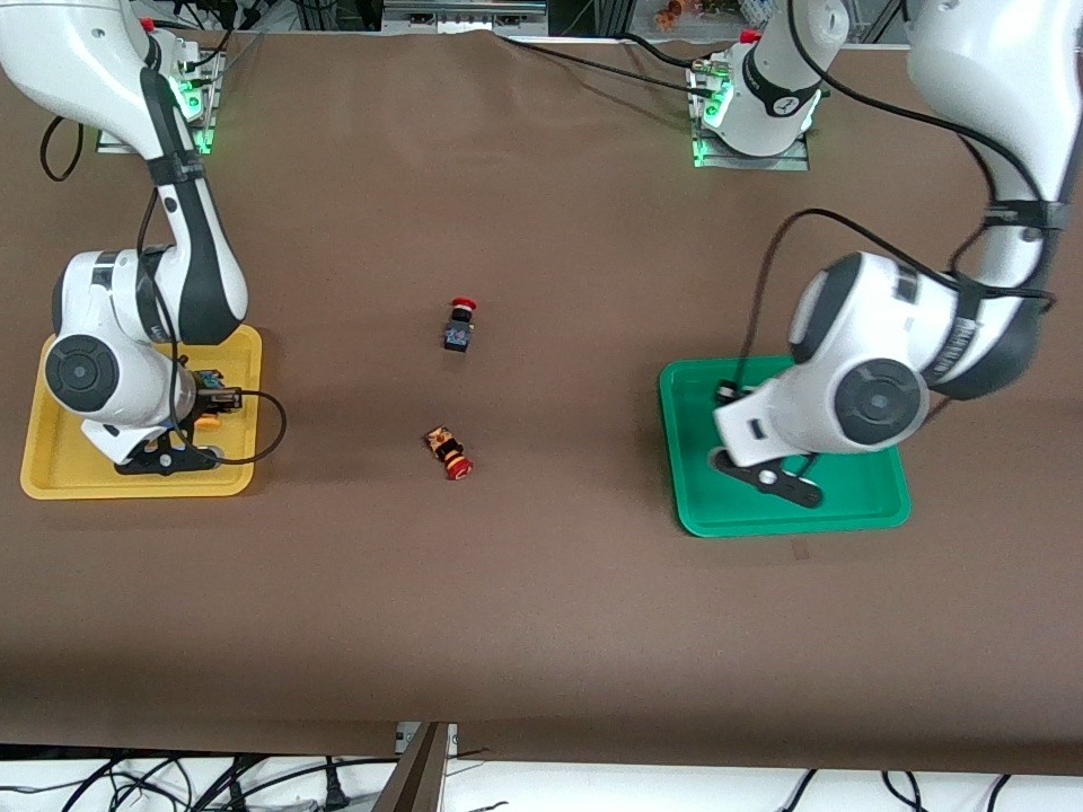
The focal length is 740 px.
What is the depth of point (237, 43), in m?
1.319
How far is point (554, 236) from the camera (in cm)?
119.9
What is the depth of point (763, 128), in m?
1.202
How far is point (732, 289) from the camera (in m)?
1.168
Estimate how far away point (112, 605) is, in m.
1.015
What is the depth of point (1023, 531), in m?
1.047
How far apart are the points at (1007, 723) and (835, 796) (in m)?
0.254
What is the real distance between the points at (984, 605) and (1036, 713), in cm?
14.3
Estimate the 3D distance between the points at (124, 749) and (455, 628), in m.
0.458
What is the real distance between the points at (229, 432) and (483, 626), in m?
0.462
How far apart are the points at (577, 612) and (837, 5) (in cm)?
91.7
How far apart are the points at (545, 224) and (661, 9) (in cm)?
137.8
